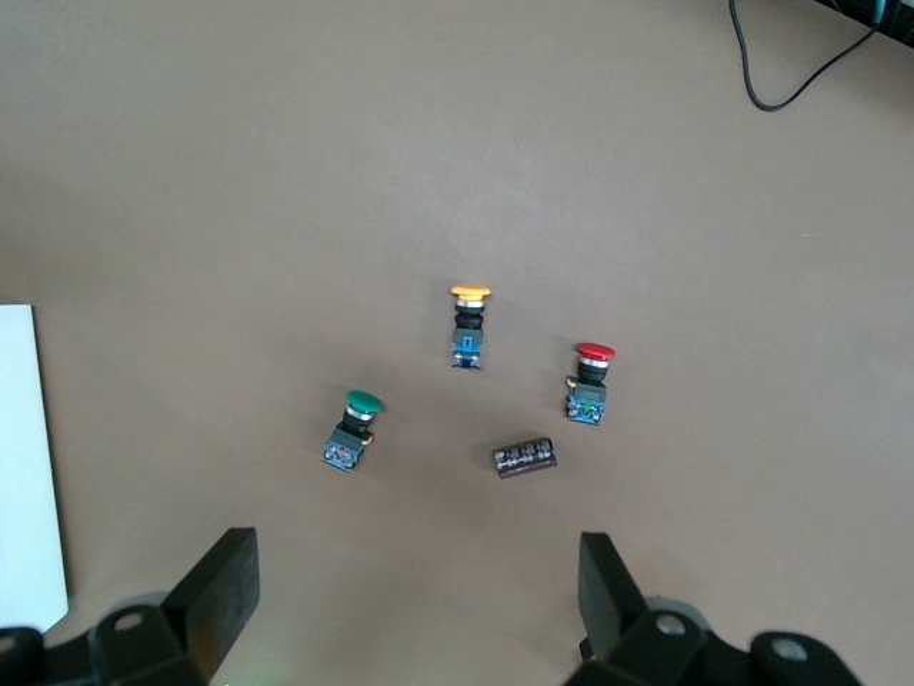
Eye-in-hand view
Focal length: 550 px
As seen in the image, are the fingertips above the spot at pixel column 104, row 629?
Yes.

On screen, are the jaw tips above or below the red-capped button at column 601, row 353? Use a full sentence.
In the photo, the jaw tips are below the red-capped button at column 601, row 353.

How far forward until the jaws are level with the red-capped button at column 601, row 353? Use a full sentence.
The along-axis distance from the fingertips to the red-capped button at column 601, row 353 works out to 381 millimetres.

